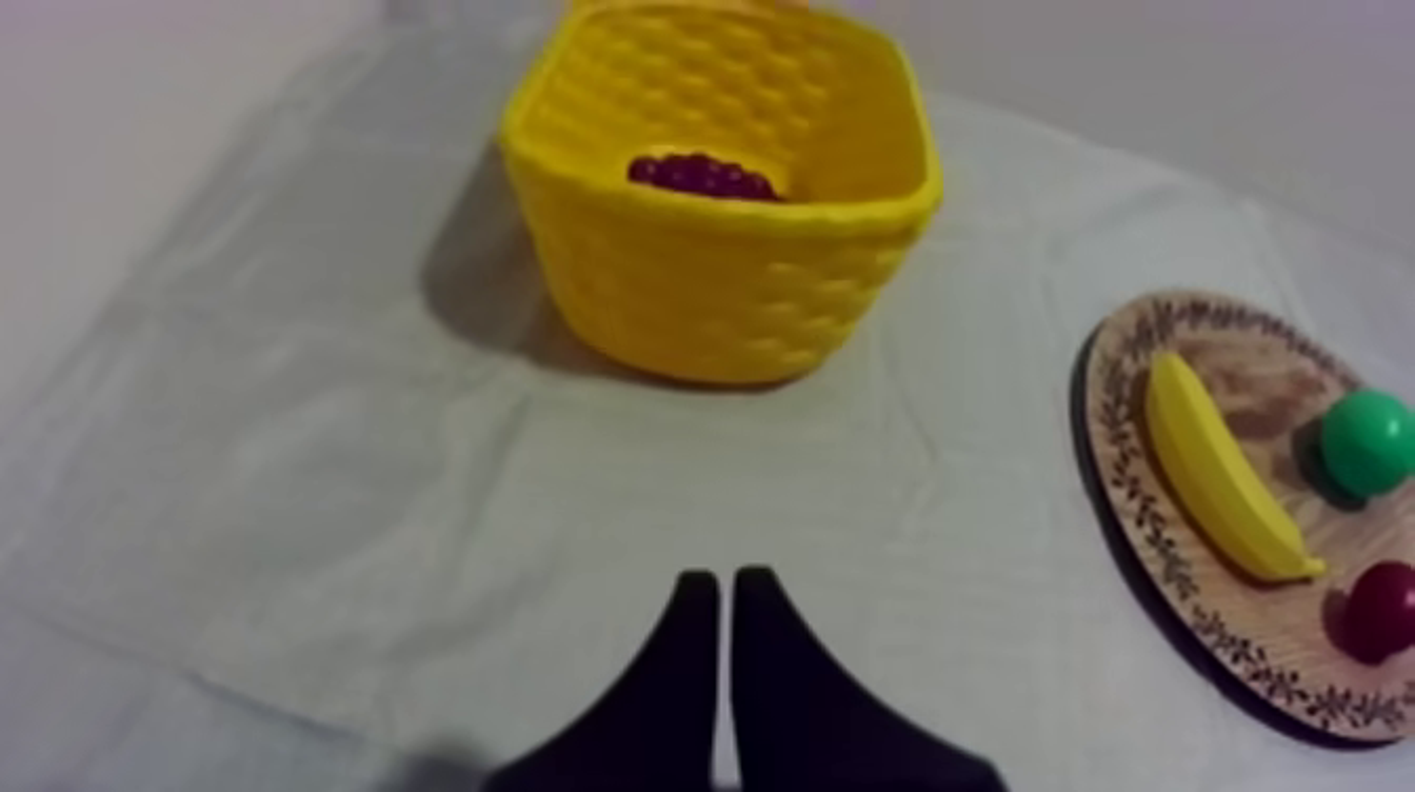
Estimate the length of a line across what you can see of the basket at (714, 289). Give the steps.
Physical size ≈ 17.9 cm
Edges: (516, 192), (940, 192)
Size in the image = 940 - 516 = 424 px
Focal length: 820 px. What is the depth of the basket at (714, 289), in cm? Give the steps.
Distance from the camera = focal length · physical size / size in the image = 820 · 17.9 / 424 = 34.6 cm
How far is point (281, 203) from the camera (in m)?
0.465
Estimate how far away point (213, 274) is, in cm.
41.5
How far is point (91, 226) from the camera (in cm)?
38.4
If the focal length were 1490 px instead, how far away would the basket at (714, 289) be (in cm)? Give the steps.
Distance from the camera = focal length · physical size / size in the image = 1490 · 17.9 / 424 = 62.9 cm
